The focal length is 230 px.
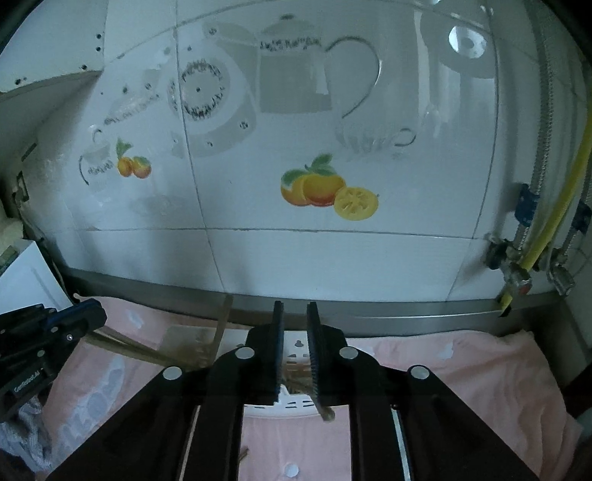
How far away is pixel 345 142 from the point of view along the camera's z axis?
0.663 ft

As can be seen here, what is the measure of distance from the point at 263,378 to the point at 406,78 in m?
0.241

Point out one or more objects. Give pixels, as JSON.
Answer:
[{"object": "white appliance", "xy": [19, 281]}]

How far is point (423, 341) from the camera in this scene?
0.288 m

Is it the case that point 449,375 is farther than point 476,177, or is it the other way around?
point 449,375

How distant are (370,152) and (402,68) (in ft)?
0.305

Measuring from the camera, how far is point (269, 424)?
25.5cm

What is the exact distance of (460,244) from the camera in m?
0.238

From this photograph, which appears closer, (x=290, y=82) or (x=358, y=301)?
(x=290, y=82)

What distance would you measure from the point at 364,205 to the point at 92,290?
58.4 cm

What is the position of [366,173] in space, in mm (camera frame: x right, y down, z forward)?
(69, -66, 216)

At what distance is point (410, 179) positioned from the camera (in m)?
0.211

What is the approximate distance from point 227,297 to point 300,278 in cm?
11.8

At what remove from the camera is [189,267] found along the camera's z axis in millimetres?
319

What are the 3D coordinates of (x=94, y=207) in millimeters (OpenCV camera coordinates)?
(-336, -60, 283)

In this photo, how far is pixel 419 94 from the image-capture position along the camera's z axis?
0.163 metres

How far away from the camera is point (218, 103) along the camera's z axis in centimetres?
19.3

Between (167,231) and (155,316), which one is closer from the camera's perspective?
(167,231)
